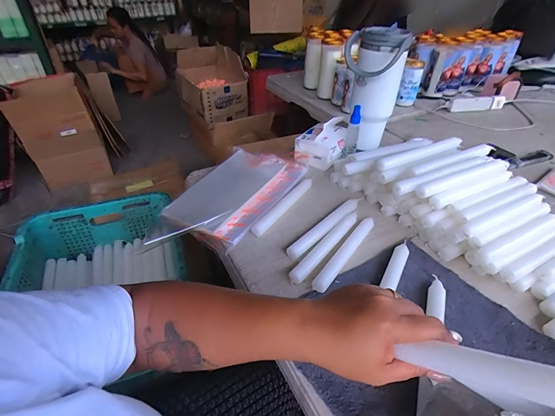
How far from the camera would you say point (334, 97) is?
1.06 meters

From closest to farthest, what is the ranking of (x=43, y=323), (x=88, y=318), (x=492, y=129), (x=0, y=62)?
(x=43, y=323) < (x=88, y=318) < (x=492, y=129) < (x=0, y=62)

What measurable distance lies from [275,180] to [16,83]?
1.97m

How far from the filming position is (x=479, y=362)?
0.684ft

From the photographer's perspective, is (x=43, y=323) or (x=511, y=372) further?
(x=43, y=323)

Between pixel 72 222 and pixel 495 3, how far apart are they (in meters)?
2.19

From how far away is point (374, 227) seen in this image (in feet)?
1.85

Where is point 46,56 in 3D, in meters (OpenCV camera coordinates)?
(-1.387, -0.908, 1.852)

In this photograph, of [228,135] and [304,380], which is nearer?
[304,380]

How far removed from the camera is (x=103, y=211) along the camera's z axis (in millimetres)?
860

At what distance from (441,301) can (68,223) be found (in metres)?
0.90

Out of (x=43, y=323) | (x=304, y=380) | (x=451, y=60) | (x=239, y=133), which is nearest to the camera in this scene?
(x=43, y=323)

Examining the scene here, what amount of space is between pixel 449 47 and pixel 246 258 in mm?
1045

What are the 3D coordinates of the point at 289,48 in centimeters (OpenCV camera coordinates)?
(8.7, -114.5, 221.5)

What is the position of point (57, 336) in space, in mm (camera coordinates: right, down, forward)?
(-167, 98, 235)

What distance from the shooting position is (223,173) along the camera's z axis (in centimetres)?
65.6

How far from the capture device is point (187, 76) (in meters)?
2.24

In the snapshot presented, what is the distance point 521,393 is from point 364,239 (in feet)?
1.17

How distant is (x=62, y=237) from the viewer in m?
0.86

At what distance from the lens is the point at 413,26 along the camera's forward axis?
167.7 cm

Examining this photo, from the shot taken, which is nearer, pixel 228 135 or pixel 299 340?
pixel 299 340

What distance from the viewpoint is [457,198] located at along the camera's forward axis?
0.50 meters

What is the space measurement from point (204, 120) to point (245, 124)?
632 mm
